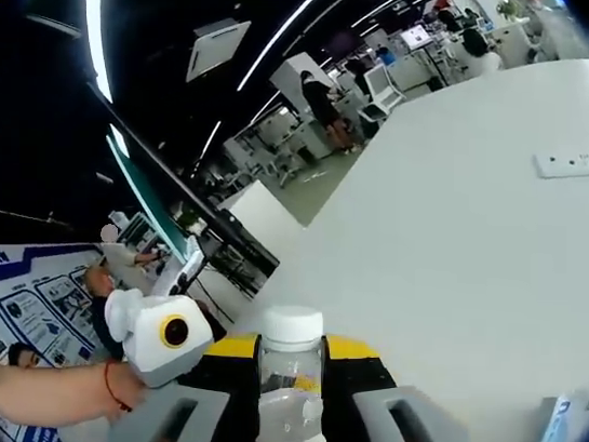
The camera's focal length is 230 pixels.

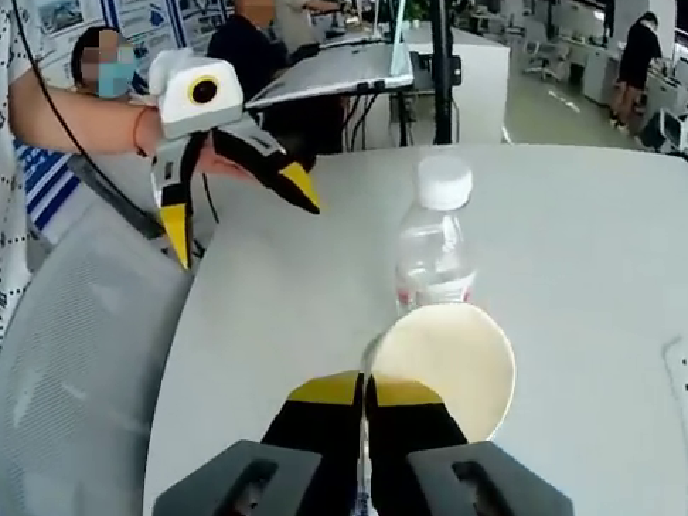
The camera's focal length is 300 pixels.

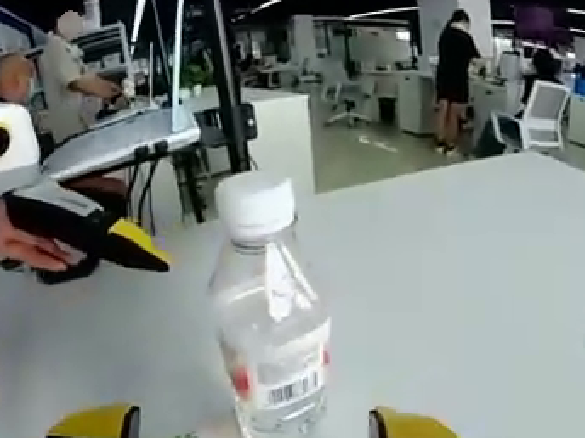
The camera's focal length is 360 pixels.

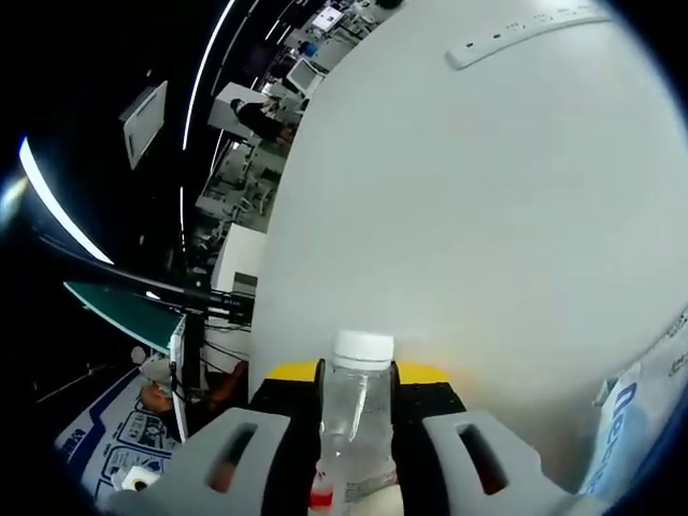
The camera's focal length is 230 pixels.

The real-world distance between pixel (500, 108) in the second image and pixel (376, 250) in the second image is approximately 1821 mm.
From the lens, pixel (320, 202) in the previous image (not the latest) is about 555 mm away.
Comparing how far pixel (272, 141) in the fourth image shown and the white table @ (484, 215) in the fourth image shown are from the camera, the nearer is the white table @ (484, 215) in the fourth image shown.
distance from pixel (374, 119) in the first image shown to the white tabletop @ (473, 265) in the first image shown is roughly 2681 mm
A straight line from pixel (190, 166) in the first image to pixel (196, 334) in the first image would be 5721 mm long.
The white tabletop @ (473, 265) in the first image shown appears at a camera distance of 170 mm.
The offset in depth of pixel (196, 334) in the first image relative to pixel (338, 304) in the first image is -116 mm.
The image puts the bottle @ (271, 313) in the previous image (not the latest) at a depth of 149 mm.
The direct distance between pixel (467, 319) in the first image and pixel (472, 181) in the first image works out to 202 mm.
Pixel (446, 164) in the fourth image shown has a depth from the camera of 137 mm.
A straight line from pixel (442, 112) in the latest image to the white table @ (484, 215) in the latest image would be 106 mm long.
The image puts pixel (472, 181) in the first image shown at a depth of 244 mm.
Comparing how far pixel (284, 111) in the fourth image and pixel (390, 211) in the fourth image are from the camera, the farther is pixel (284, 111) in the fourth image.
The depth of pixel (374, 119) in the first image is 2409 mm.
